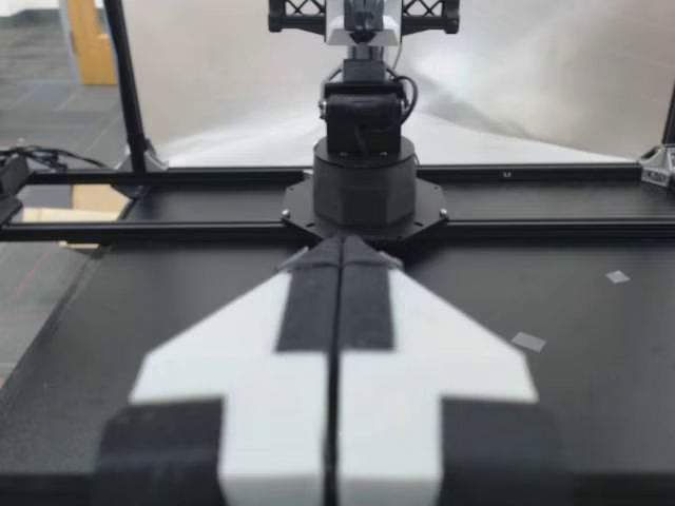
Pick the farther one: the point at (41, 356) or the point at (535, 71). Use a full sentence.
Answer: From the camera's viewpoint, the farther of the point at (41, 356) and the point at (535, 71) is the point at (535, 71).
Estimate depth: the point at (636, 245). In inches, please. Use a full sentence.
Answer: The image puts the point at (636, 245) at a depth of 30.1 in.
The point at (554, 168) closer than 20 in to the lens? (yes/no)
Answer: No
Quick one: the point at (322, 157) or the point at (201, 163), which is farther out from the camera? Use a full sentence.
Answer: Between the point at (201, 163) and the point at (322, 157), the more distant from the lens is the point at (201, 163).
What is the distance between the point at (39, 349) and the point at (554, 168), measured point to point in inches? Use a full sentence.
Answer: As the crow flies, the point at (39, 349) to the point at (554, 168) is 27.0 in.
